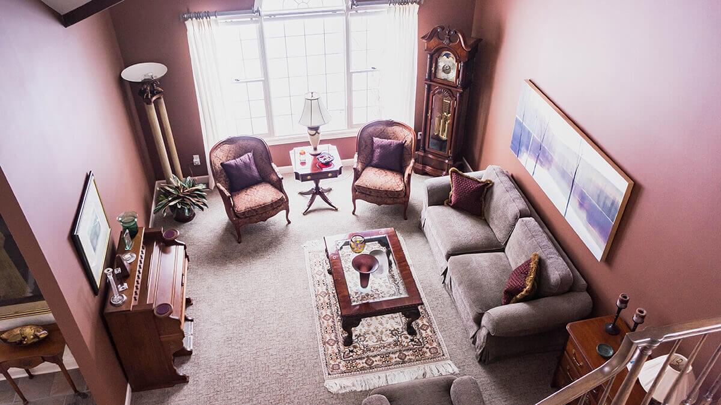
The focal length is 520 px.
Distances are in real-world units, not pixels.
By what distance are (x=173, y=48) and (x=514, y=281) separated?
4.55m

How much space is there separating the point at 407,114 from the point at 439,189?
1.69 m

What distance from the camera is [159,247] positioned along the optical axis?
15.5 feet

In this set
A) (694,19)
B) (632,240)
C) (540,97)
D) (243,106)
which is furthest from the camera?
(243,106)

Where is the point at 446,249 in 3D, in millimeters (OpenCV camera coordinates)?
(866, 477, 5211)

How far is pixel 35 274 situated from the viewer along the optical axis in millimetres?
3146

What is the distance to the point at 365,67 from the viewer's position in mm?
6836

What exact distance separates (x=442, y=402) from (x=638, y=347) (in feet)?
6.71

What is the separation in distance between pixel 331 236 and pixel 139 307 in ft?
6.64

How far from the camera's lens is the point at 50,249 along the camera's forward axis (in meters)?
3.19

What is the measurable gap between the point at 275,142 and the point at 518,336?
13.4 ft

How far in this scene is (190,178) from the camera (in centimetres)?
639

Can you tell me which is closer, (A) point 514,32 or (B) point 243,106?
(A) point 514,32

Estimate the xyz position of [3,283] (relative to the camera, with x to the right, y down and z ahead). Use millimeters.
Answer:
(-2497, 566, 3607)

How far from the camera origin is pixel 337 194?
267 inches

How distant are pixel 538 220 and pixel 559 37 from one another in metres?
1.72

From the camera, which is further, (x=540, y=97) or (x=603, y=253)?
(x=540, y=97)

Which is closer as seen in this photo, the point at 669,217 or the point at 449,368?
the point at 669,217

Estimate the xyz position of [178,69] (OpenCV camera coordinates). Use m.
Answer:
(-2.17, -1.58, 6.13)

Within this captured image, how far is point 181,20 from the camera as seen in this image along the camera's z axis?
230 inches

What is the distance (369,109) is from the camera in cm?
714

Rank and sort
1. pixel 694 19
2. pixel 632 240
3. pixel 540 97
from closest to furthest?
pixel 694 19 < pixel 632 240 < pixel 540 97

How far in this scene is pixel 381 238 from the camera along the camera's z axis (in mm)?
5254
